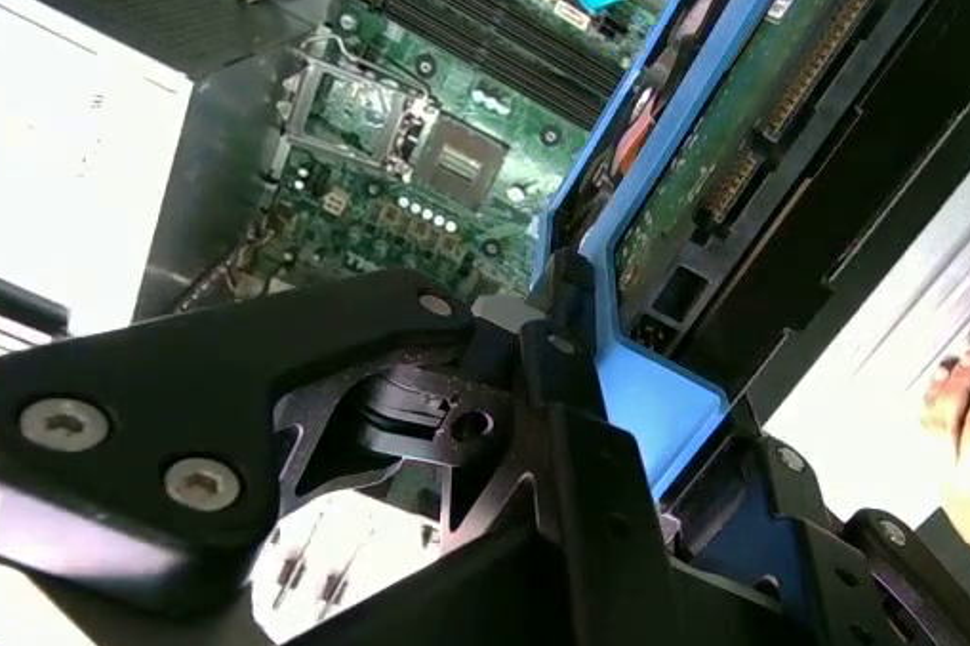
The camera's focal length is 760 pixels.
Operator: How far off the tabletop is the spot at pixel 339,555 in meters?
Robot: 0.000
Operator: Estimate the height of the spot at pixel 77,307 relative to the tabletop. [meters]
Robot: 0.148
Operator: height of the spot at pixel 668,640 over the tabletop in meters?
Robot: 0.389
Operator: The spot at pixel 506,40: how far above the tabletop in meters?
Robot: 0.016
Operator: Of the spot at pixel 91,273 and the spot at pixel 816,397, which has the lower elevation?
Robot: spot at pixel 816,397
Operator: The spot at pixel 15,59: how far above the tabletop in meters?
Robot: 0.150
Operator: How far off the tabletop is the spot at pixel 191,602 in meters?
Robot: 0.390
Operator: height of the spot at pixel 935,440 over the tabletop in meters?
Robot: 0.026
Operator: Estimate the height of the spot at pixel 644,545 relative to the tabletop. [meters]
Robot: 0.377
